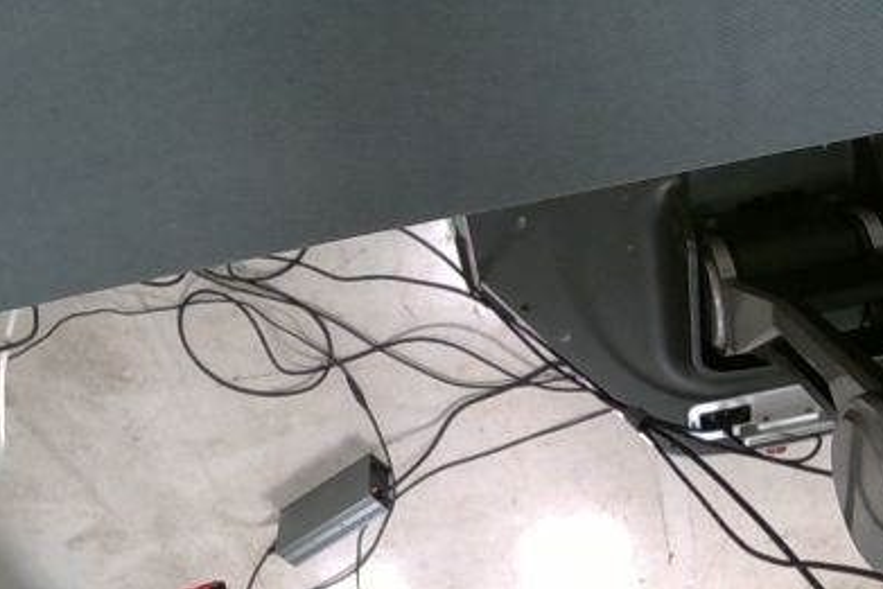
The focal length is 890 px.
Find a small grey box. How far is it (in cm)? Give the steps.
Location: (353, 495)
Edges: (276, 542), (389, 475)
Apparent size = sqrt((389 - 276)^2 + (542 - 475)^2) = 131 px
Physical size ≈ 23.3 cm
Depth = focal length * physical size / apparent size = 890 * 23.3 / 131 = 158.3 cm
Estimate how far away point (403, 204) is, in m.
0.217
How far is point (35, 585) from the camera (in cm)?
168.8
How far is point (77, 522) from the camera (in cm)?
159.4
